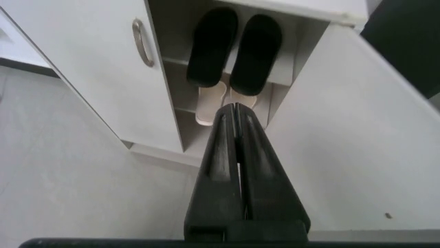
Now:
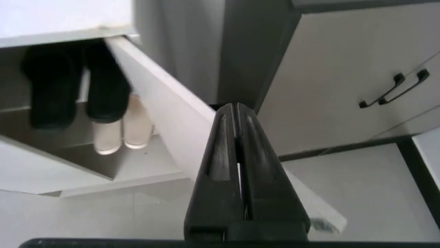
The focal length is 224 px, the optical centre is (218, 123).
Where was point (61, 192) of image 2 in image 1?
[133, 145]
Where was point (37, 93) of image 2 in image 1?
[196, 54]
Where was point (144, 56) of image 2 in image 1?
[361, 46]
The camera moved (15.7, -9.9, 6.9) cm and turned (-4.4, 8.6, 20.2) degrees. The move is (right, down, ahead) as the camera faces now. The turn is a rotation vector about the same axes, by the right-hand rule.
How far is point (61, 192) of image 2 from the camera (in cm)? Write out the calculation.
In image 1: (133, 145)
Lens distortion: small
Without the rotation = (133, 145) rotated by (4.4, -8.6, -20.2) degrees = (105, 165)
Shift in x = 105 - 61 = 44 px
Pixels from centre = 105 - 218 = -113 px
Depth = (focal length * move right - pixels from centre * move ahead) / shift = (224 * 15.7 - (-113) * 6.9) / 44 = (3516.8 - (-779.7)) / 44 = 4296.5 / 44 = 97.6 cm
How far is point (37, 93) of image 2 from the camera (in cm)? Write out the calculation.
In image 1: (196, 54)
Lens distortion: small
Without the rotation = (196, 54) rotated by (4.4, -8.6, -20.2) degrees = (134, 51)
Shift in x = 134 - 37 = 97 px
Pixels from centre = 134 - 218 = -84 px
Depth = (focal length * move right - pixels from centre * move ahead) / shift = (224 * 15.7 - (-84) * 6.9) / 97 = (3516.8 - (-579.6)) / 97 = 4096.4 / 97 = 42.2 cm
